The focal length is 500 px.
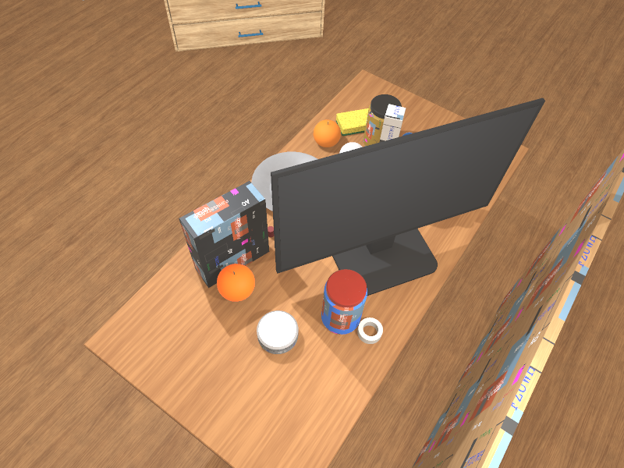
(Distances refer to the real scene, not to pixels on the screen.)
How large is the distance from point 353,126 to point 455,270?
2.850 feet

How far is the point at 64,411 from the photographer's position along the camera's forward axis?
5.332 ft

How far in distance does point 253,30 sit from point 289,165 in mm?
1589

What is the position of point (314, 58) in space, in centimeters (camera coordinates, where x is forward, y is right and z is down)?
(263.0, 1.4, -91.6)

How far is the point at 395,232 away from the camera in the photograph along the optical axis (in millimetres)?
1092

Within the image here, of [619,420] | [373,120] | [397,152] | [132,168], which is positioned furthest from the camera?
[132,168]

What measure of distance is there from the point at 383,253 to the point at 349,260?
0.266 ft

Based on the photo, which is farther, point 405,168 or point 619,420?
point 619,420

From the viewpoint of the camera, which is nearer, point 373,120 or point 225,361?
point 225,361

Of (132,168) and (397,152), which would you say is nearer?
(397,152)

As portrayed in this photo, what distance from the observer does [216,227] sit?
0.959 meters

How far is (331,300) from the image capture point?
0.954 metres

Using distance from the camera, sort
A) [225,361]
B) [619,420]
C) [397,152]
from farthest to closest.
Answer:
[619,420]
[225,361]
[397,152]

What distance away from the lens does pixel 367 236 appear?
1061 mm

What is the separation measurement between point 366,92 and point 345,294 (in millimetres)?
749

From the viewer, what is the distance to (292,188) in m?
0.825

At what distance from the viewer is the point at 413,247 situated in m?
1.173

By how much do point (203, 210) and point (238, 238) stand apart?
0.100 meters

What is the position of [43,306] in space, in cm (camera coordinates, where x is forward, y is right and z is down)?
(182.0, -97.3, 26.4)

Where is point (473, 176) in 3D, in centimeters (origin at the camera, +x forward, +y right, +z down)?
(102.0, 32.7, -11.6)

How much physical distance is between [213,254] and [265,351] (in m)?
0.226

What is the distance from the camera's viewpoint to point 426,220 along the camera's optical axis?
1.101m

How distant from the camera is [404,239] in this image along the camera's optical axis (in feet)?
3.888
